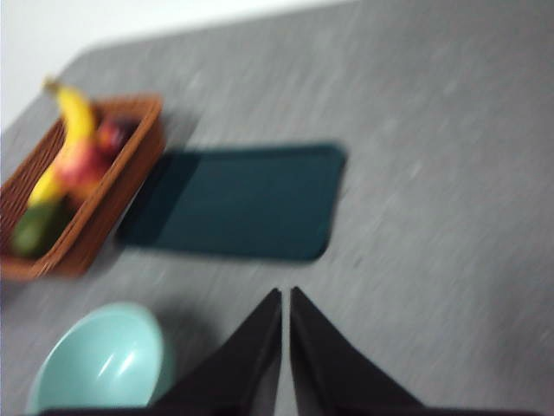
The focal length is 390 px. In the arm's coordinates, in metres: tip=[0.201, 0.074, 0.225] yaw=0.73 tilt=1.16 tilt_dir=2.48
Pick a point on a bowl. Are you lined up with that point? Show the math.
Bowl: at (96, 359)
Spot straight below the gripper: below the picture
Error right in the picture ≈ -0.252 m
Error up in the picture ≈ 0.082 m
Picture right, in the arm's axes = (cos(yaw), sin(yaw)) = (cos(0.73), sin(0.73)) = (0.745, 0.667)
Picture up, in the arm's axes = (-sin(yaw), cos(yaw)) = (-0.667, 0.745)
Move = error right * picture right + error up * picture up = -0.252 * (0.745, 0.667) + 0.082 * (-0.667, 0.745) = (-0.242, -0.107) m
Target = tip + move = (0.201, 0.074) + (-0.242, -0.107) = (-0.041, -0.033) m
Length of the move = sqrt((-0.242)^2 + (-0.107)^2) = 0.265 m
Lined up (within 0.02 m)? 0.265 >= 0.02, so no
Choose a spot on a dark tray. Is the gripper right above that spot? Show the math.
Dark tray: at (235, 212)
Spot straight below the gripper: below the picture
Error right in the picture ≈ -0.131 m
Error up in the picture ≈ 0.234 m
Picture right, in the arm's axes = (cos(yaw), sin(yaw)) = (cos(0.73), sin(0.73)) = (0.745, 0.667)
Picture up, in the arm's axes = (-sin(yaw), cos(yaw)) = (-0.667, 0.745)
Move = error right * picture right + error up * picture up = -0.131 * (0.745, 0.667) + 0.234 * (-0.667, 0.745) = (-0.254, 0.087) m
Target = tip + move = (0.201, 0.074) + (-0.254, 0.087) = (-0.053, 0.161) m
Length of the move = sqrt((-0.254)^2 + 0.087^2) = 0.268 m
Lined up (within 0.02 m)? 0.268 >= 0.02, so no
